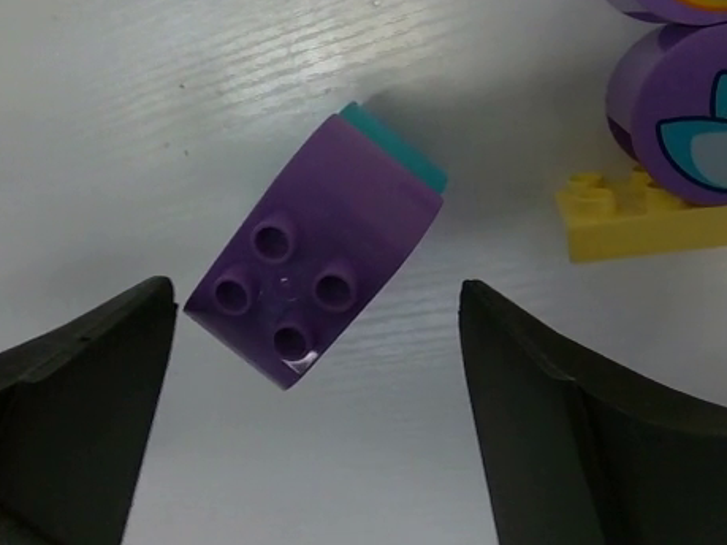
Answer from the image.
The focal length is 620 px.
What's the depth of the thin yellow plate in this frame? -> The camera is 5.4 inches from the thin yellow plate.
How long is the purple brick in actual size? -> Around 2.5 inches, longest side.
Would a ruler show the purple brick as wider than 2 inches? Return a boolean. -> False
